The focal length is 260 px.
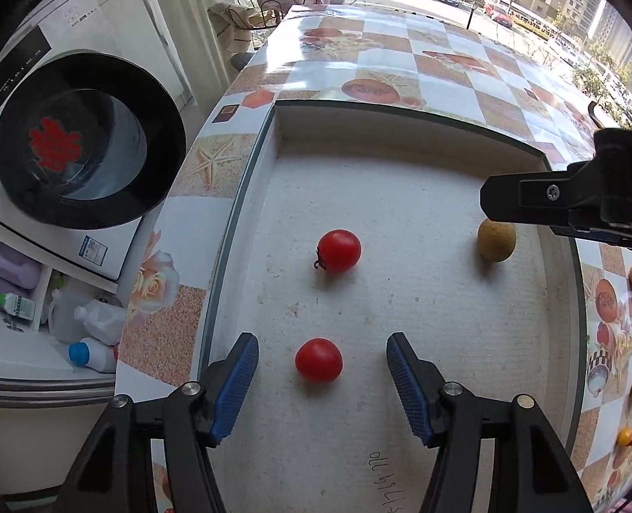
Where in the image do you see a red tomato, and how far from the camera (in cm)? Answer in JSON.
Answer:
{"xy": [318, 360], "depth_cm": 11.0}

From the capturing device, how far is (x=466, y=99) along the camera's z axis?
7.88 inches

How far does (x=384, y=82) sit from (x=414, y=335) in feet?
0.757

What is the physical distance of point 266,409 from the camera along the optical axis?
0.387 ft

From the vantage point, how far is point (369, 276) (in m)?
0.139

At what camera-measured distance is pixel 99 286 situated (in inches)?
26.27

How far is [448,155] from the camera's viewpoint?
6.49 inches

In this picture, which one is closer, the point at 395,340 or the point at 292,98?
the point at 395,340

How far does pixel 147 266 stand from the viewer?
0.512 ft

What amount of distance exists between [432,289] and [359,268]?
4.3cm

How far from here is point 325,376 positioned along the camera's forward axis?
11.0 cm

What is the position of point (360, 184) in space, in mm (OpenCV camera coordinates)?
(28, -46, 161)

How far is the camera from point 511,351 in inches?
4.62

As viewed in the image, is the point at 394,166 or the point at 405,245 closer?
the point at 405,245

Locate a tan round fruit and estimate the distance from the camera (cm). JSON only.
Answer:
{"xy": [495, 245], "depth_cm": 12.1}

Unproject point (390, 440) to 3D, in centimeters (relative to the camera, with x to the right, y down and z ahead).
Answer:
(3.8, 9.5, 10.7)

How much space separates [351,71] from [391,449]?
1.026 ft

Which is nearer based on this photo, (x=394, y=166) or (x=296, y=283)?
(x=296, y=283)

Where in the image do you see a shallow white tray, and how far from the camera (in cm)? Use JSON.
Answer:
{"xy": [404, 134], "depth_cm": 16.0}

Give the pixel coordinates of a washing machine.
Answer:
(82, 142)

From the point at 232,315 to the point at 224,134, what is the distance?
151 mm
